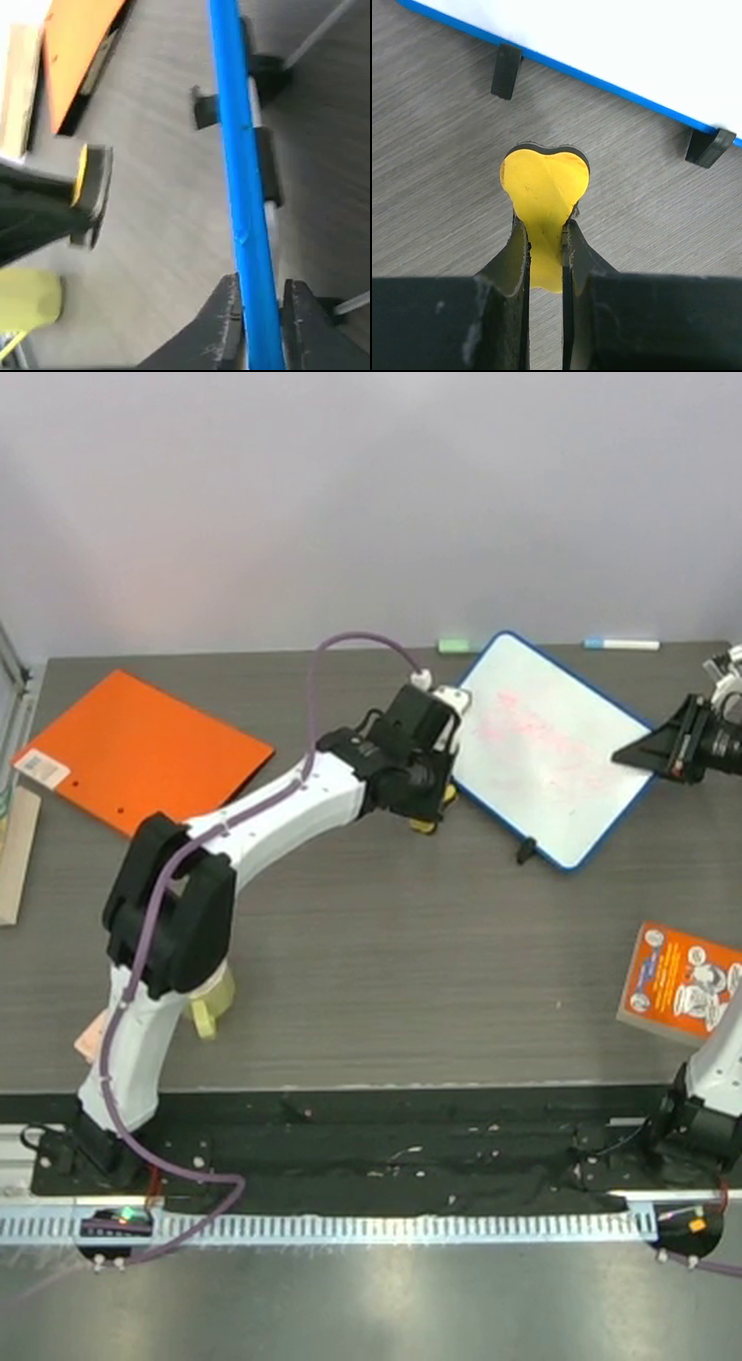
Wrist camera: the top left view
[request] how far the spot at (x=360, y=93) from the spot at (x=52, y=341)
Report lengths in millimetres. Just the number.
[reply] 545
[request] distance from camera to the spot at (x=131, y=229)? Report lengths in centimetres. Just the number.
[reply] 51.7
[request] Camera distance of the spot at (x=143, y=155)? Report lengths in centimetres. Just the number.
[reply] 51.1
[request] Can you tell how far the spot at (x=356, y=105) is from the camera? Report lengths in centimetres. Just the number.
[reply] 27.6
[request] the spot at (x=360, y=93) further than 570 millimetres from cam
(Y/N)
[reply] N
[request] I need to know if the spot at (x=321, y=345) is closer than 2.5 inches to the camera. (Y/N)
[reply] N
